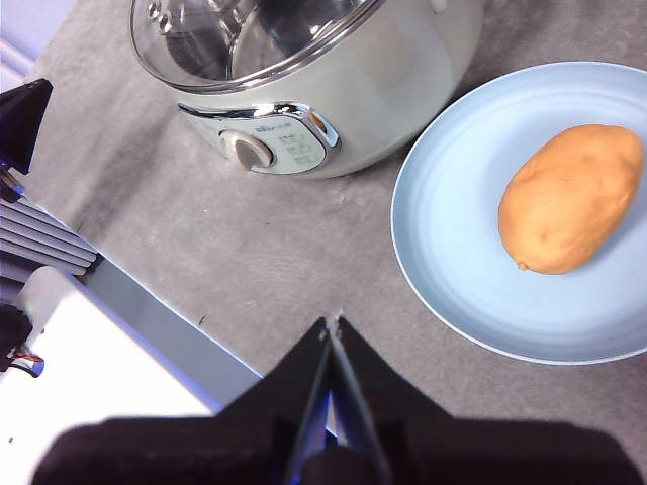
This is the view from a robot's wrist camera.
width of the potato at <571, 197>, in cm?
6.0 cm
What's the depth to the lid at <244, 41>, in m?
0.413 m
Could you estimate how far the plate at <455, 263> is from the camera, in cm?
31.4 cm
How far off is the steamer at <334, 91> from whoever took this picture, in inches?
11.0 in
